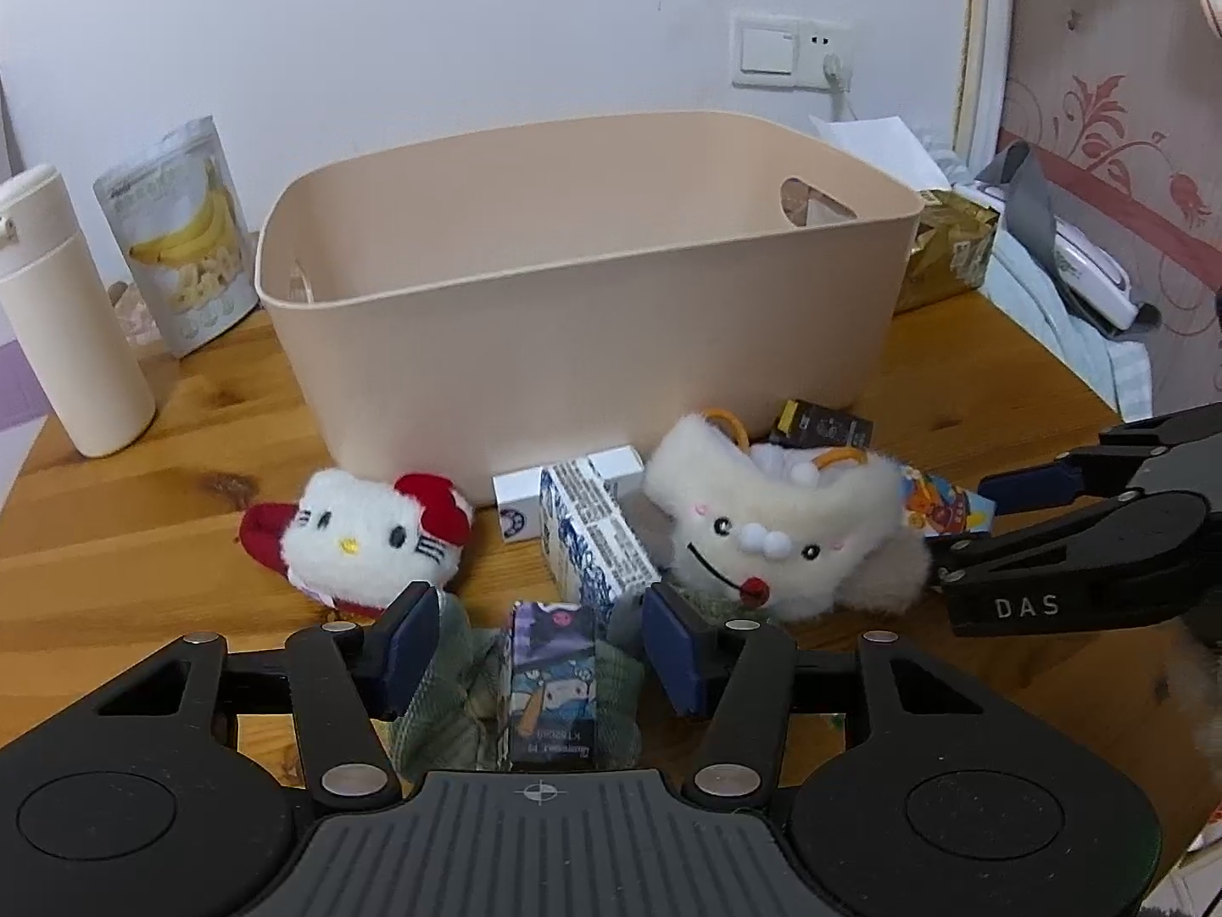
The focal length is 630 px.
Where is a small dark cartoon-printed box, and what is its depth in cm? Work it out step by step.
Pixel: (550, 668)
Edge pixels: (504, 686), (594, 686)
Size in pixels = 594 - 504 = 90 px
True size ≈ 2.4 cm
Depth = focal length × true size / size in pixels = 630 × 2.4 / 90 = 16.8 cm
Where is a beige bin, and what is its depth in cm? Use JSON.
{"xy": [484, 304], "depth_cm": 19.6}
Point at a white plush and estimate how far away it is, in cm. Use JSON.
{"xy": [338, 553], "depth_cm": 21.0}
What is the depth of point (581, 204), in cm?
39.0
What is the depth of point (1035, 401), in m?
0.312
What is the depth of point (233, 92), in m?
0.493
